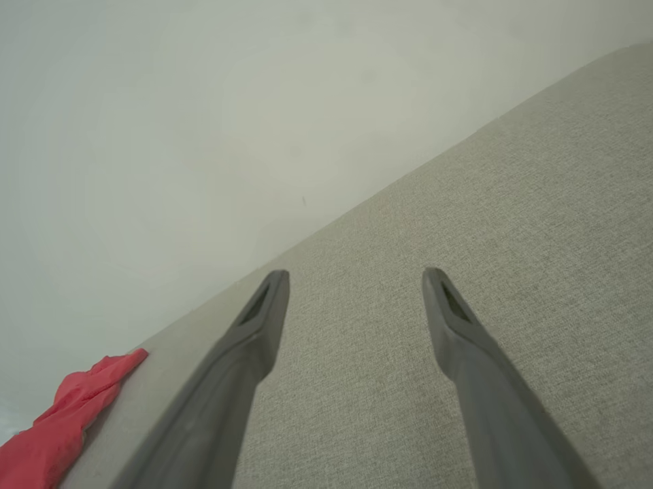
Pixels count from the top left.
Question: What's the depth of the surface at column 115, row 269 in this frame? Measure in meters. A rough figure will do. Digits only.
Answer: 0.73

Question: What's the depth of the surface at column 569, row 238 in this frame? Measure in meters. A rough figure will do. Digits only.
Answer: 0.19

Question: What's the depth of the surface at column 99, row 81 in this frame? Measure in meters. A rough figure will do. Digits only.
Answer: 0.56

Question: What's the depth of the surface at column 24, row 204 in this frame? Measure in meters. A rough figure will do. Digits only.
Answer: 0.67

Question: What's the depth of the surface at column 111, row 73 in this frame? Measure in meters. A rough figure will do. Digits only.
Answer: 0.56

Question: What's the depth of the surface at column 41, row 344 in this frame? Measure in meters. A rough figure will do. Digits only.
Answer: 0.85

